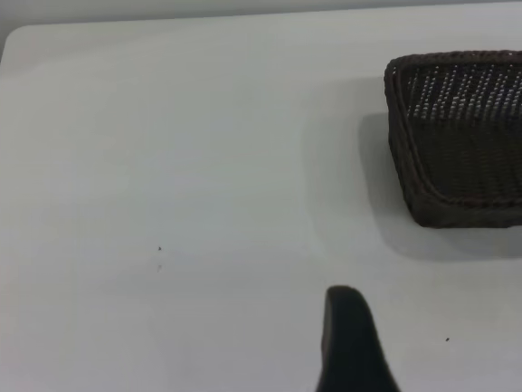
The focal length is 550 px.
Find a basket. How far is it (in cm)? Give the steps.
Pixel: (454, 102)
Edge pixels: (453, 52), (453, 226)
Size in the image = 226 - 52 = 174 px
Physical size ≈ 18.7 cm
Depth = focal length · physical size / size in the image = 550 · 18.7 / 174 = 59.1 cm
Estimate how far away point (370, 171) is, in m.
0.63
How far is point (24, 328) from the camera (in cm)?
53.2
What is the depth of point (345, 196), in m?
0.61
